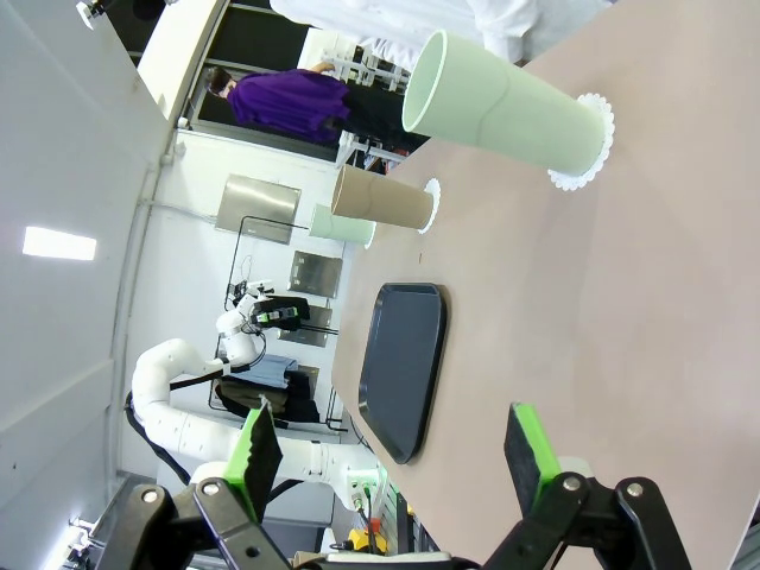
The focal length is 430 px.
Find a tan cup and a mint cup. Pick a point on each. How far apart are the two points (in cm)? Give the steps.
Tan cup: at (365, 195), depth ≈ 65.1 cm
Mint cup: at (468, 97), depth ≈ 27.8 cm
Difference across the image ≈ 9.0 cm
Depth difference = 65.1 - 27.8 = 37.3 cm
Distance = √(difference across the image² + depth difference²) = √(9.0² + 37.3²) = 38.4 cm
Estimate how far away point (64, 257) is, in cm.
257.6
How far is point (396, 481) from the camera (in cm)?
61.0
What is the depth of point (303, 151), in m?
4.477
